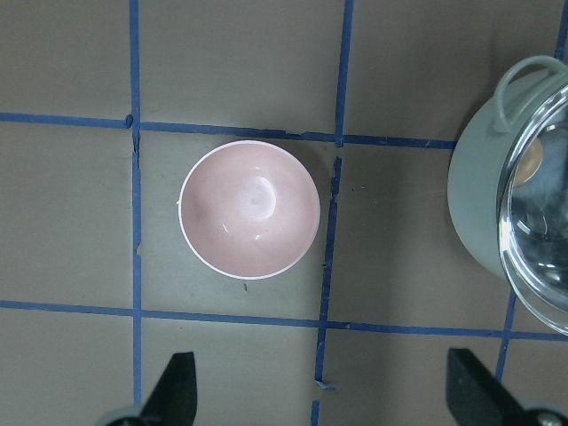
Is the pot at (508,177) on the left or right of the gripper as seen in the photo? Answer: right
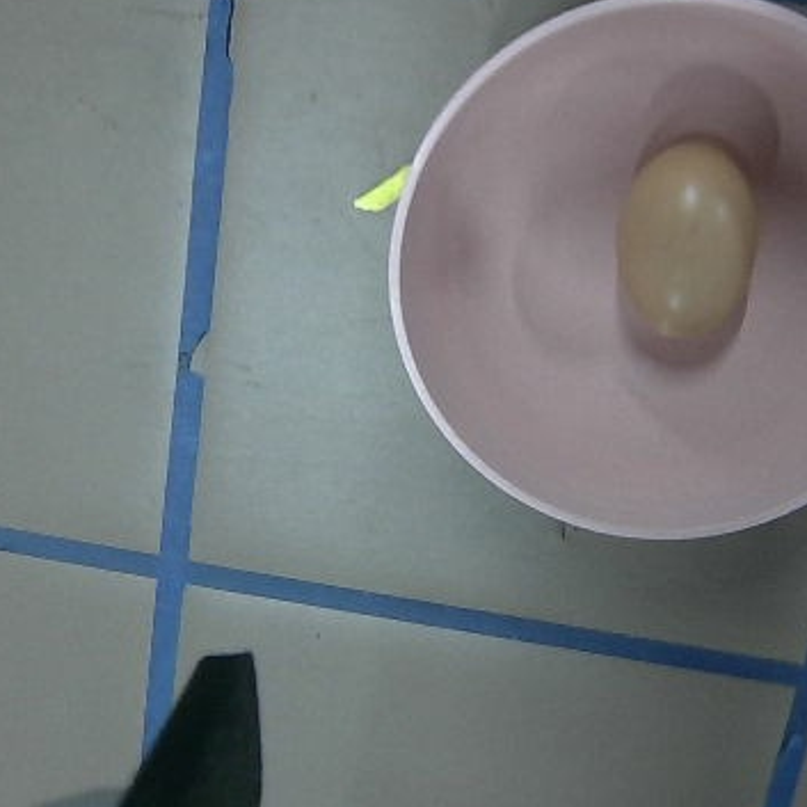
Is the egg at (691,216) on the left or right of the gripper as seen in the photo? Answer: right
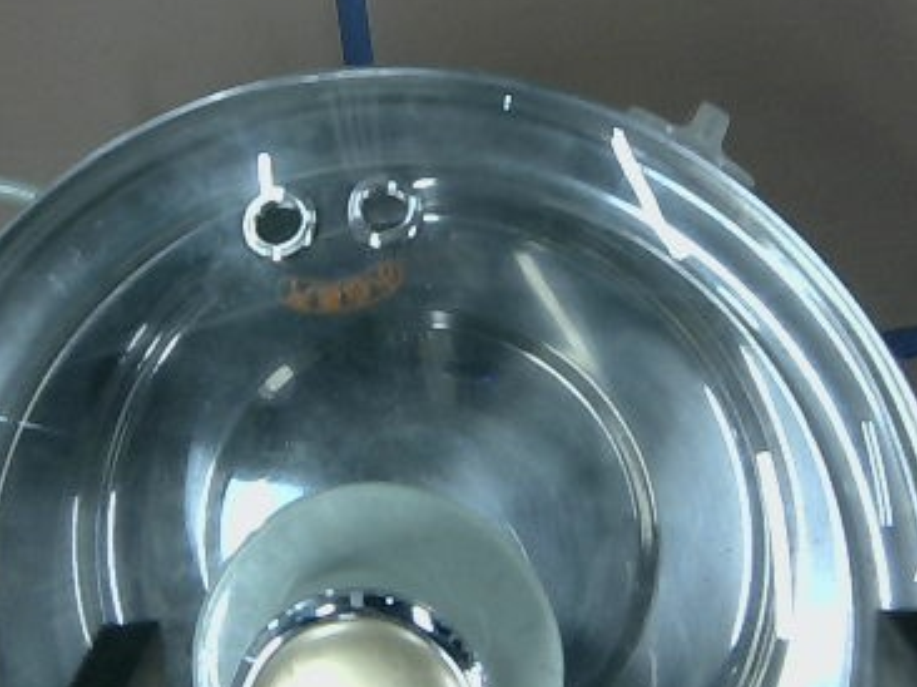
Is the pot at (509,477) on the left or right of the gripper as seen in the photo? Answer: right
